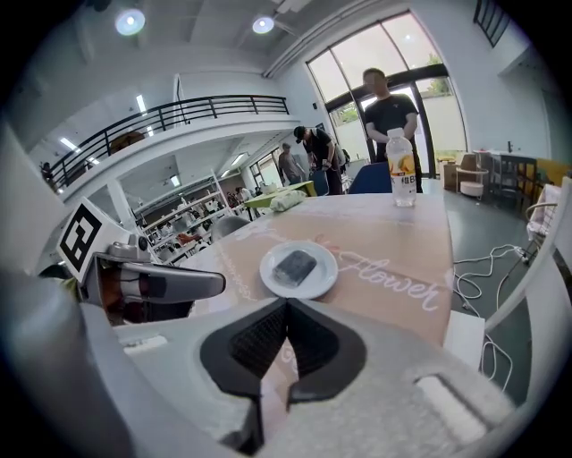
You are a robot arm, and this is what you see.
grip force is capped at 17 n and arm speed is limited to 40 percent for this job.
What is the depth value of point (310, 275)?
20.4 cm.

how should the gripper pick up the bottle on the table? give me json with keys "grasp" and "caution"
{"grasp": "close the jaws around the sides of the body, keeping it upright", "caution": "squeeze gently so it doesn't crush or tip over"}

Give the depth of the plate at pixel (322, 280) relative to the camera.
18.3 cm.

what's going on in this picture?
a gripper is pointed at a table with a small dish and a bottle on it, in a big bright workspace where a few people are standing in the background.

depth from camera for point (380, 229)
24.9 cm.

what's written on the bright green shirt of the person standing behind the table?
the shirt is black, not green

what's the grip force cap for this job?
the grip force is capped at 17 n.

